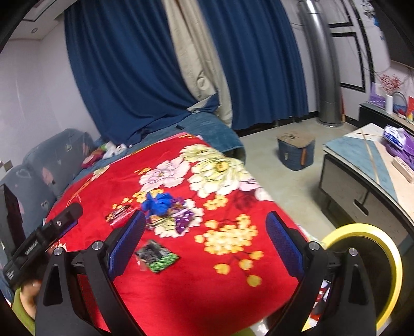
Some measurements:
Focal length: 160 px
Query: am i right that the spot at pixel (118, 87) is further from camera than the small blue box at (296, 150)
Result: Yep
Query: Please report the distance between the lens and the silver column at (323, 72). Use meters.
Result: ~1.294 m
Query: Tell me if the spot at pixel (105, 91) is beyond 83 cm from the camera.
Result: Yep
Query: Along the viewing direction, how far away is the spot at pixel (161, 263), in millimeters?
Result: ~209 mm
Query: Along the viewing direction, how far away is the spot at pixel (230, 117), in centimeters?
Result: ~181.7 cm
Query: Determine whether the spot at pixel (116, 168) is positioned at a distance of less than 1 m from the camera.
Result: Yep
